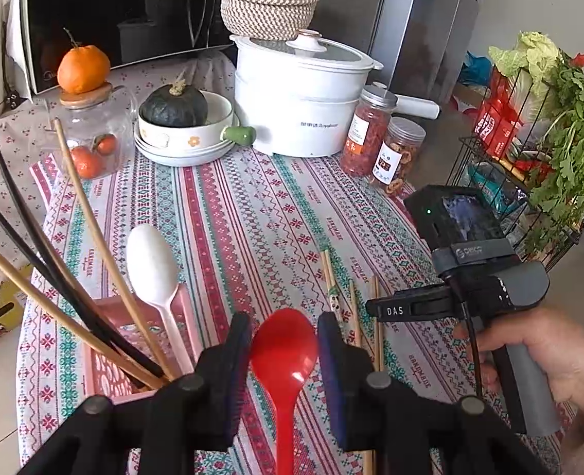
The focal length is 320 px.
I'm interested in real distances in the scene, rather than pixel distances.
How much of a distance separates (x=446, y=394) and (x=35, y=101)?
738mm

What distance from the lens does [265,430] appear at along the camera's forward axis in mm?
226

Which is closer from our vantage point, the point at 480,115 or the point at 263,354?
the point at 263,354

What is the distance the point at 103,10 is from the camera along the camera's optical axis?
35.3cm

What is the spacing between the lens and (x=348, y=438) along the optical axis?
66 millimetres

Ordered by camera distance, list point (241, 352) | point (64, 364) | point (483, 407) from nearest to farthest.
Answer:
point (483, 407)
point (241, 352)
point (64, 364)

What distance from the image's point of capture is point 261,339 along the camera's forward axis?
12.2cm

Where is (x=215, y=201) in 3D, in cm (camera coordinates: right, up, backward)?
(-10.2, 4.9, -41.7)

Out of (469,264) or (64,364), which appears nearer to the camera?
(469,264)

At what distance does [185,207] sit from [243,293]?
15.0cm

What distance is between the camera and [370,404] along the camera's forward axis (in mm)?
74

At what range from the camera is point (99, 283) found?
289 millimetres

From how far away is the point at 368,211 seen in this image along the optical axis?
457mm

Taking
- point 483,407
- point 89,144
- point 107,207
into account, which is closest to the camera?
point 483,407

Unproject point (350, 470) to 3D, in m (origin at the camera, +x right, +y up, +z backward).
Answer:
(0.050, -0.193, -0.208)

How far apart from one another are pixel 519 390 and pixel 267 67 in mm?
469

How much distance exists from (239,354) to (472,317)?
0.536ft

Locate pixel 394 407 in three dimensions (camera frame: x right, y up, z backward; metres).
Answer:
(0.026, -0.042, -0.069)

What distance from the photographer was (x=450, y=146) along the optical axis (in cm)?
161.9

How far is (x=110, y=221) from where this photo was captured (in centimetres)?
35.3

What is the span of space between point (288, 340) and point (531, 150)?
529 mm

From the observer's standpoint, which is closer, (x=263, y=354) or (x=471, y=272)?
(x=263, y=354)

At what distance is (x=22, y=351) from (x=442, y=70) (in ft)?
4.117
